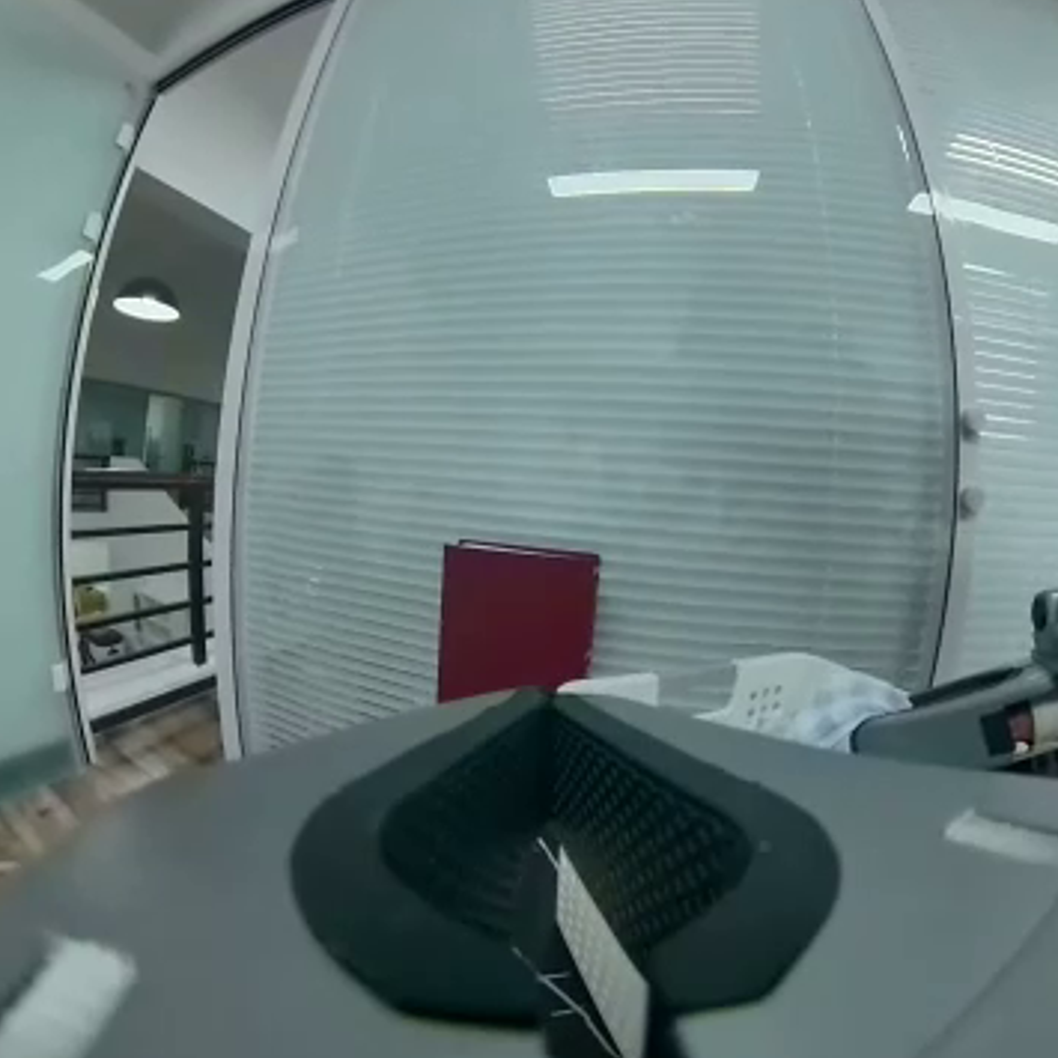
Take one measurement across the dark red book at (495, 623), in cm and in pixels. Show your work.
Real size ≈ 17.1 cm
Opposite edges: (443, 621), (592, 628)
Size in pixels = √((592 - 443)² + (628 - 621)²) = 149 px
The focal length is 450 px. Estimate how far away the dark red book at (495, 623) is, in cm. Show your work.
Depth = focal length × real size / size in pixels = 450 × 17.1 / 149 = 51.6 cm
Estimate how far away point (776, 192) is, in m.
0.540
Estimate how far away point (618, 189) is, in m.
0.592
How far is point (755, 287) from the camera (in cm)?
54.7
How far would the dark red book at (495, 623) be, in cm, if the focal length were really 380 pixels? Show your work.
Depth = focal length × real size / size in pixels = 380 × 17.1 / 149 = 43.6 cm
